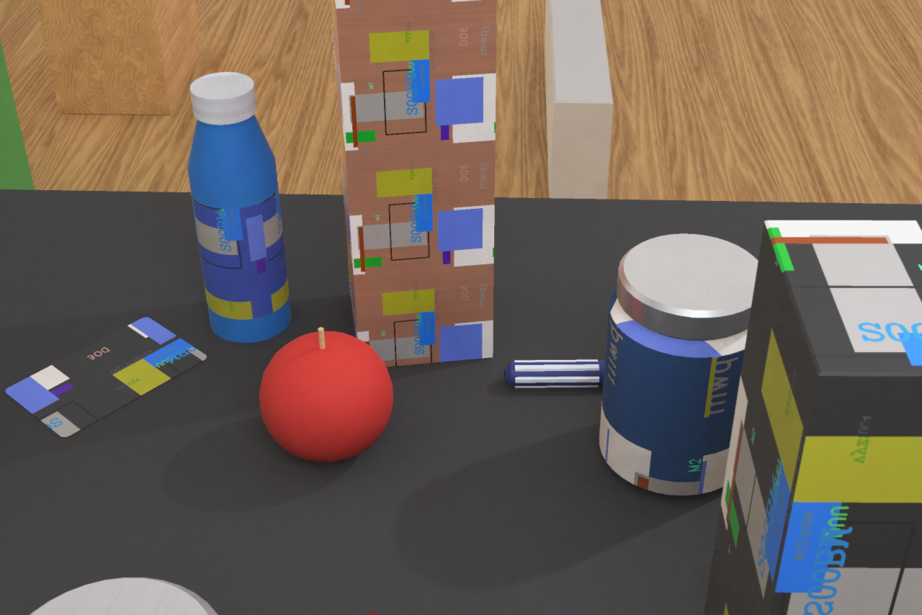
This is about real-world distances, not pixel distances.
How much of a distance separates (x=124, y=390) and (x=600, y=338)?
24.3 cm

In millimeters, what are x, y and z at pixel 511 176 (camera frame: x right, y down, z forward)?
(101, -264, 2559)

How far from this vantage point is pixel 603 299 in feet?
2.27

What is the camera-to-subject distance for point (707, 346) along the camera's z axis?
51.6 centimetres

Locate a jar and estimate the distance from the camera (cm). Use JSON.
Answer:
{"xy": [675, 361], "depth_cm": 51.9}

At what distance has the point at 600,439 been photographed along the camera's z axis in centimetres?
58.3

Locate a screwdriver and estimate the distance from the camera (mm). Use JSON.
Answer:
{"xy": [555, 374], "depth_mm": 623}

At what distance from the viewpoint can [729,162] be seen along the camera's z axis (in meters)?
2.60

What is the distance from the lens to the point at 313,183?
253.7cm

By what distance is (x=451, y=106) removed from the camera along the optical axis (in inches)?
22.28

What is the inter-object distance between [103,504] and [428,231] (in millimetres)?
193

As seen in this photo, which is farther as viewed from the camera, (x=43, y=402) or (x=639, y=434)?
(x=43, y=402)

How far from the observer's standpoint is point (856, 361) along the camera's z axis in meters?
0.33

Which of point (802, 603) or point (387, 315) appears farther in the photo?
point (387, 315)

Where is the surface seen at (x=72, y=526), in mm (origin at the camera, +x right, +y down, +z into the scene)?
(-169, 95, 554)

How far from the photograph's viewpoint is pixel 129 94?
275.7 cm

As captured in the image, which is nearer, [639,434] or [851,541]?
[851,541]

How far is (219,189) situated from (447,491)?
18.2 centimetres

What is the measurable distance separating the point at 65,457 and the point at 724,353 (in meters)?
0.30
